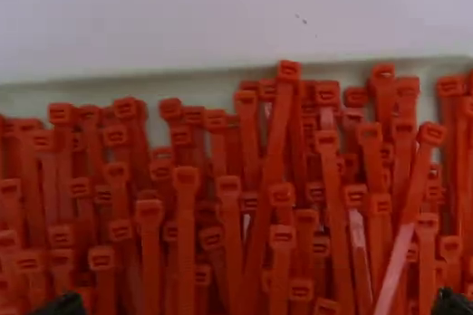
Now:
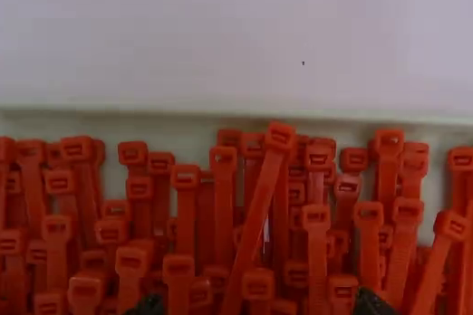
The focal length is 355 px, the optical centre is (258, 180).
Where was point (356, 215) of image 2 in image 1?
[360, 136]
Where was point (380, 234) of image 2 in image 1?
[382, 151]
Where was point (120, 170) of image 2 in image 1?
[161, 124]
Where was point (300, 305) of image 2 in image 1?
[321, 212]
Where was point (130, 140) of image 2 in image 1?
[167, 98]
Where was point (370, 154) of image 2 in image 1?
[368, 90]
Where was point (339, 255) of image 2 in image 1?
[350, 174]
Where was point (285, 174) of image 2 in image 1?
[298, 110]
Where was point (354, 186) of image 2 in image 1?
[359, 117]
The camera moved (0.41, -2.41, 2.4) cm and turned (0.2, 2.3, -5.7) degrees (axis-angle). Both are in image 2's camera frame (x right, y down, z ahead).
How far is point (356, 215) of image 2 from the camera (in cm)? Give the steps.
Same point in image 1: (360, 136)
Lens distortion: small
Without the rotation = (360, 136) rotated by (-0.2, -2.3, 5.7) degrees = (348, 147)
Parallax in y = 147 − 215 = -68 px
Pixels from centre = 147 − 180 = -33 px
Depth = (focal length × move down − pixels from centre × move ahead) / parallax = (355 × (-2.41) − (-33) × 2.4) / (-68) = (-855.55 − (-79.2)) / (-68) = -776.35 / (-68) = 11.4 cm
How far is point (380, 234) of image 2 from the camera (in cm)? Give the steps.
Same point in image 1: (382, 151)
Lens distortion: small
Without the rotation = (382, 151) rotated by (-0.2, -2.3, 5.7) degrees = (368, 164)
Parallax in y = 164 − 234 = -70 px
Pixels from centre = 164 − 180 = -16 px
Depth = (focal length × move down − pixels from centre × move ahead) / parallax = (355 × (-2.41) − (-16) × 2.4) / (-70) = (-855.55 − (-38.4)) / (-70) = -817.15 / (-70) = 11.7 cm
